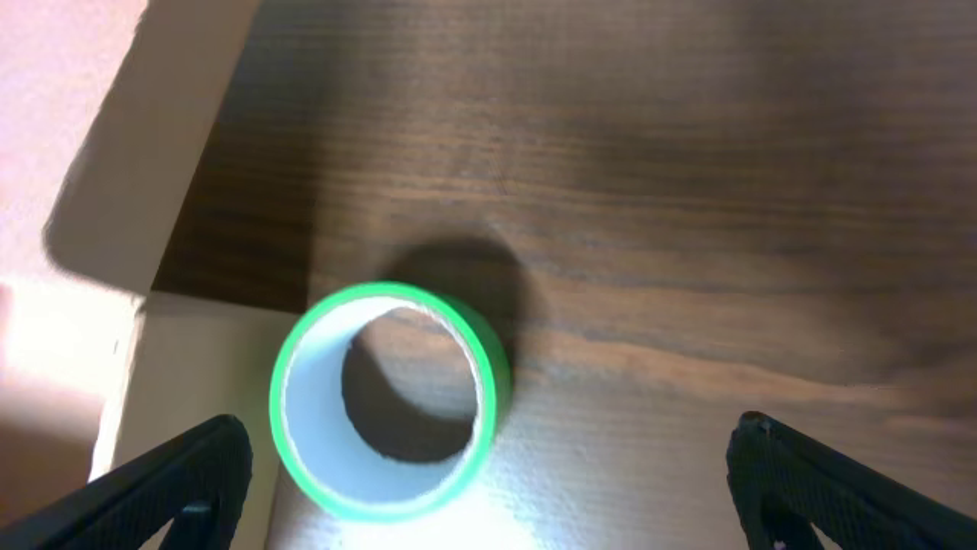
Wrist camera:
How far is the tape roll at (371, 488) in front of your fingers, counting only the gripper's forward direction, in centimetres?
It's 7.3 centimetres.

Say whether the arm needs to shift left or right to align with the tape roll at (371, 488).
From what I can see, left.

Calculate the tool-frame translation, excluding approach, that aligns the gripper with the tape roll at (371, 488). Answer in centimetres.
The gripper should go 4.6 centimetres left and 9.0 centimetres down.

